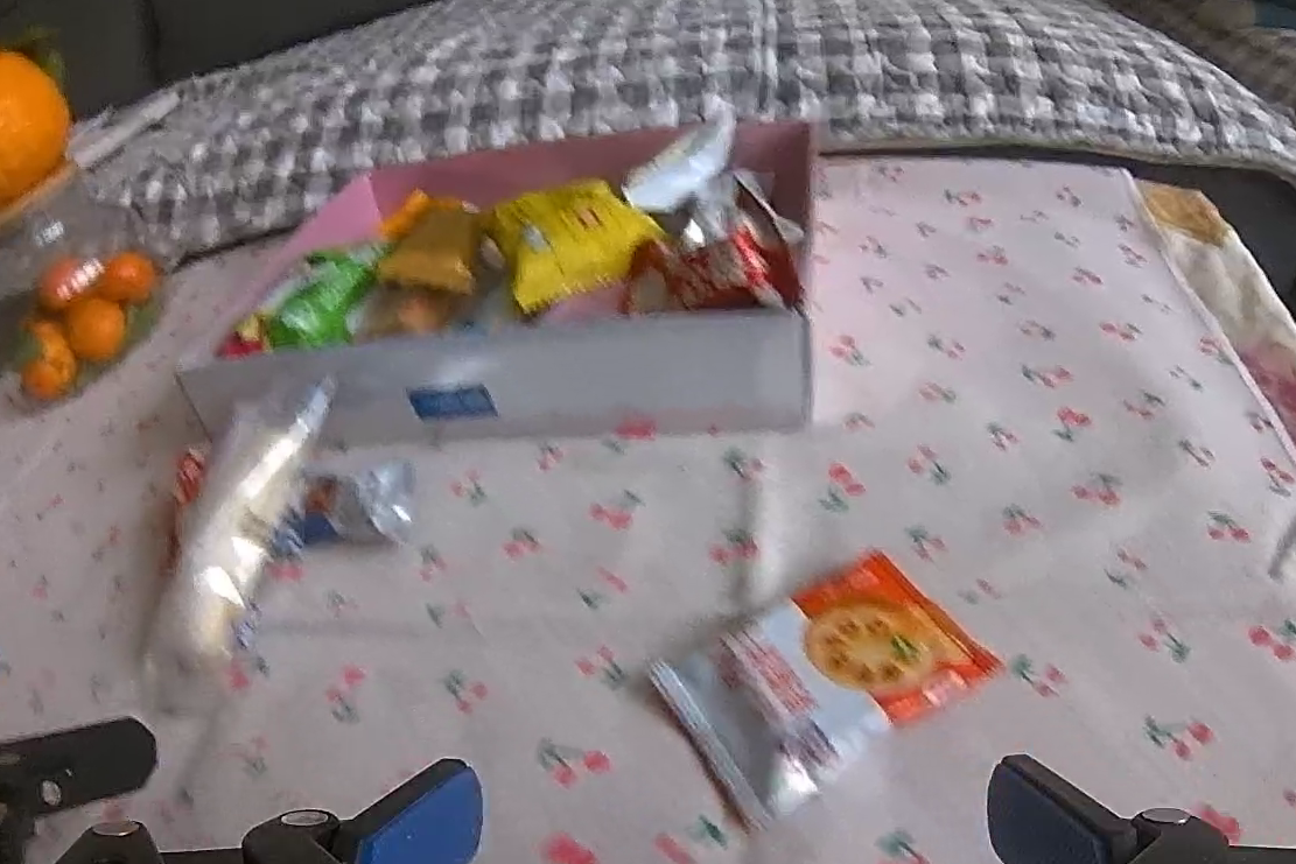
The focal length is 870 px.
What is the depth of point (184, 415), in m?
0.359
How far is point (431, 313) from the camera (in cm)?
32.9
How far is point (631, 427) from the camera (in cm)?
29.4
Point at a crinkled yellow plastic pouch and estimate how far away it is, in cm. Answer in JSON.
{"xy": [569, 239], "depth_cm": 31.1}
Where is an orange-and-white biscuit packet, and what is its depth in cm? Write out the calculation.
Location: (861, 655)
Edge pixels: (700, 751), (932, 603)
Size in the image = sqrt((932 - 700)**2 + (751 - 603)**2) = 275 px
Physical size ~ 7.0 cm
Distance from the camera = focal length * physical size / size in the image = 870 * 7.0 / 275 = 22.1 cm
